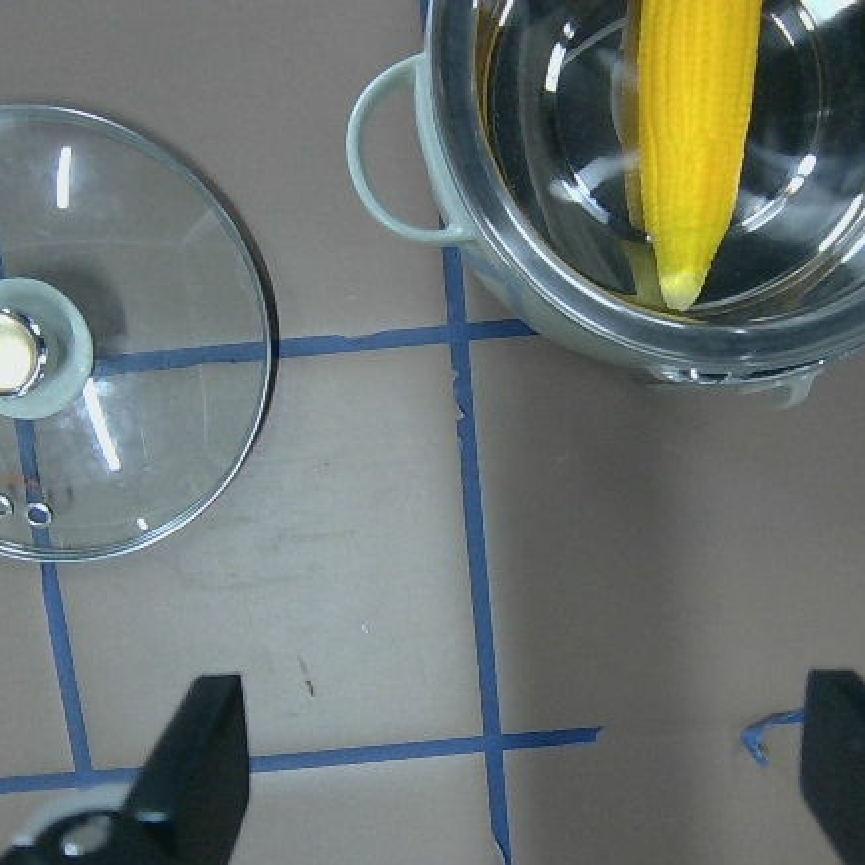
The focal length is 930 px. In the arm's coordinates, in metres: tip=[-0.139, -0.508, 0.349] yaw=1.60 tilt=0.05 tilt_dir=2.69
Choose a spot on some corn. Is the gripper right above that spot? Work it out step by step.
Corn: pixel (697, 44)
Where the gripper would land: (477, 444)
Error right in the picture ≈ 0.089 m
Error up in the picture ≈ 0.171 m
Picture right, in the arm's axes = (cos(yaw), sin(yaw)) = (cos(1.60), sin(1.60)) = (-0.029, 1.000)
Picture up, in the arm's axes = (-sin(yaw), cos(yaw)) = (-1.000, -0.029)
Move = error right × picture right + error up × picture up = 0.089 × (-0.029, 1.000) + 0.171 × (-1.000, -0.029) = (-0.174, 0.084) m
Target = tip + move = (-0.139, -0.508) + (-0.174, 0.084) = (-0.313, -0.424) m
Length of the move = √((-0.174)² + 0.084²) = 0.193 m
Lined up (within 0.02 m)? 0.193 ≥ 0.02, so no
